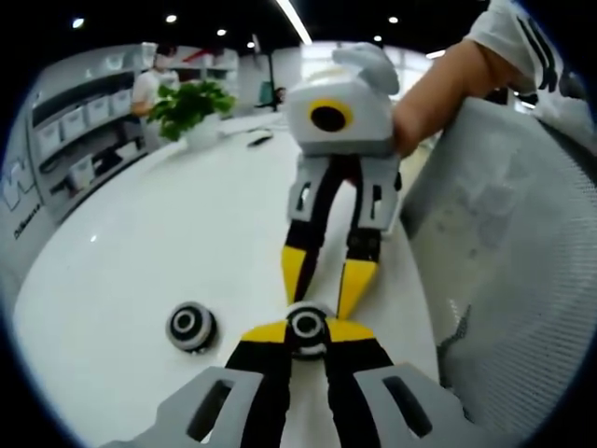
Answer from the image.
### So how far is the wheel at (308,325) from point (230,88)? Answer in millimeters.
Around 4576 mm, point to point.

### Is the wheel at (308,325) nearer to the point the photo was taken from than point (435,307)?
Yep.

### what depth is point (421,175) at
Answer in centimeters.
The depth is 22.9 cm.

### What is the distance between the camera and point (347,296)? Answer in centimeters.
Estimated at 12.6 cm.

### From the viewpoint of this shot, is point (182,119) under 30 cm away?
Nope.

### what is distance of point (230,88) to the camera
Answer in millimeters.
The camera is 3191 mm from point (230,88).

